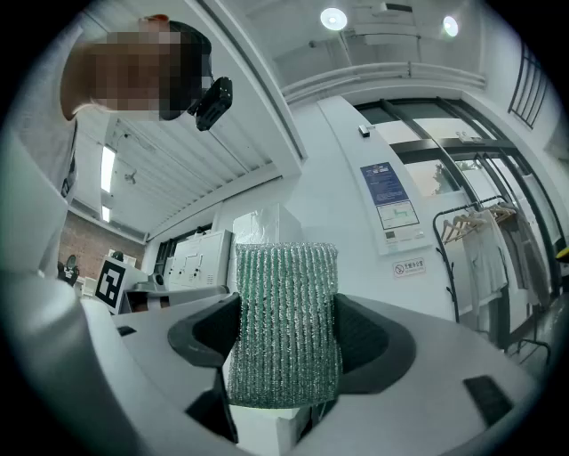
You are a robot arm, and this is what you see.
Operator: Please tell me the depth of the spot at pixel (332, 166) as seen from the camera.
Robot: Close to 4.5 ft.
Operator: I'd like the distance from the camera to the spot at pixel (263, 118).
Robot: Close to 3.1 ft.
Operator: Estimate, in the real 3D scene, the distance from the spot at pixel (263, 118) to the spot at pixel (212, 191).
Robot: Roughly 5.3 ft.
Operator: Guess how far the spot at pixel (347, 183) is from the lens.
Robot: The depth is 3.9 ft.
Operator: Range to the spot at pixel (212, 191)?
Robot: Approximately 6.9 ft.
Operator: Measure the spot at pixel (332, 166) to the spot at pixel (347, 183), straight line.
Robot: ~1.0 ft
